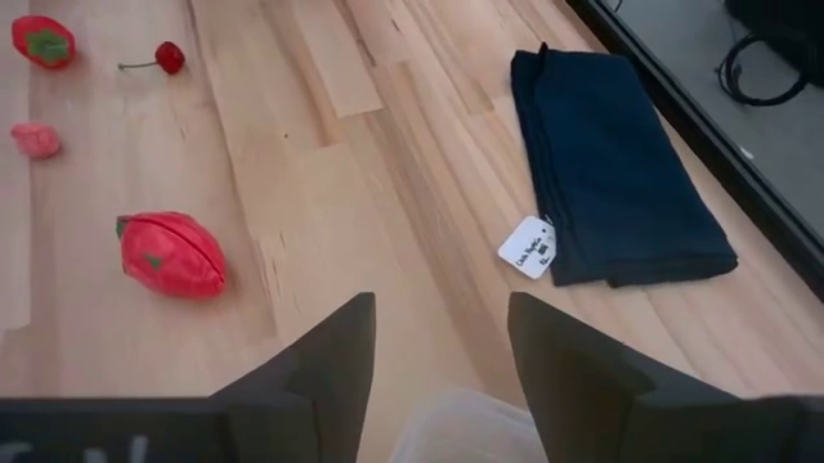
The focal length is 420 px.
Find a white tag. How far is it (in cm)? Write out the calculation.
Position in the image: (528, 250)
Opposite edges: (513, 232), (551, 259)
Apparent span = sqrt((551 - 513)^2 + (259 - 232)^2) = 47 px
Physical span ≈ 3.4 cm
Depth = focal length * physical span / apparent span = 420 * 3.4 / 47 = 30.4 cm
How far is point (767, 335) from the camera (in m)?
0.30
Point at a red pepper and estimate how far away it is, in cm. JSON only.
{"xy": [41, 37], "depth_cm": 33.4}
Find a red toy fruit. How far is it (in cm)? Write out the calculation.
Position in the image: (170, 250)
Opposite edges: (171, 212), (171, 295)
Apparent span = 295 - 212 = 83 px
Physical span ≈ 5.0 cm
Depth = focal length * physical span / apparent span = 420 * 5.0 / 83 = 25.3 cm
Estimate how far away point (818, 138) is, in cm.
160.7
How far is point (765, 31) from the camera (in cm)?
174.9
